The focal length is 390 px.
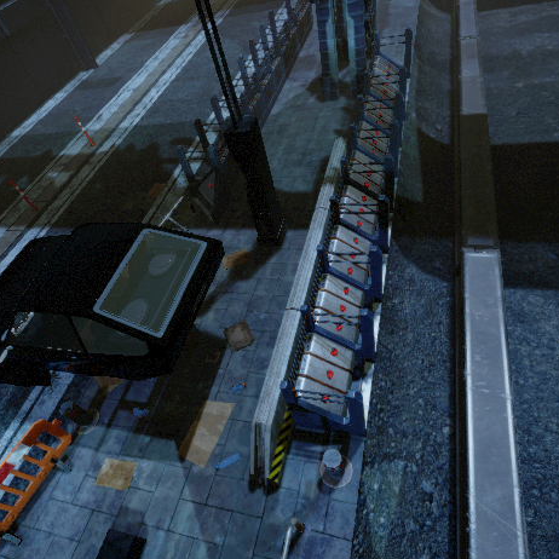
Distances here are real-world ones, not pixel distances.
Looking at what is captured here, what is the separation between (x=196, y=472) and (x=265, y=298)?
10.8 ft

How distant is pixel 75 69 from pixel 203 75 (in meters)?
7.51

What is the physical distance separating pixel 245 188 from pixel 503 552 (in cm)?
871

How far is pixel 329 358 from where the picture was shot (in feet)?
18.4

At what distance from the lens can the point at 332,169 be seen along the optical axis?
323 inches

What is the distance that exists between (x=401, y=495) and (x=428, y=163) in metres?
8.27

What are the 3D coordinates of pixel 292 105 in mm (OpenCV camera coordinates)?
(398, -5199, 12414)

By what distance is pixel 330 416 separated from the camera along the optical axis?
504cm

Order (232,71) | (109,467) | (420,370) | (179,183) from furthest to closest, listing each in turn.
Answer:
(232,71), (179,183), (420,370), (109,467)

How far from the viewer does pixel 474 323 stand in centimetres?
650

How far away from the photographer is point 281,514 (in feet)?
15.7

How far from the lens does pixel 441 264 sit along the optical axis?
8.32 meters

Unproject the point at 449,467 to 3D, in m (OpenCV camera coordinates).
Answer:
(2.63, 2.92, 5.67)

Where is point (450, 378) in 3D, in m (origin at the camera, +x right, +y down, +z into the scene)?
(3.03, 1.76, 6.64)

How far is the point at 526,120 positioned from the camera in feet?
37.0

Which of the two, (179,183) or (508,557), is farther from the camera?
(179,183)

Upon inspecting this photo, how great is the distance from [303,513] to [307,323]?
2.54 m

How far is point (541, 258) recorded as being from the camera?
8.01m

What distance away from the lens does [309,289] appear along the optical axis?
20.9ft

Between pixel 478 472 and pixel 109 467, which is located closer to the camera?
pixel 478 472

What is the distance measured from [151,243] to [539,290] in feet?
23.8

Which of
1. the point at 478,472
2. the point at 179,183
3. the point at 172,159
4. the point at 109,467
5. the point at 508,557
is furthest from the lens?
the point at 172,159

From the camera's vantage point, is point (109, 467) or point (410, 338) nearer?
point (109, 467)
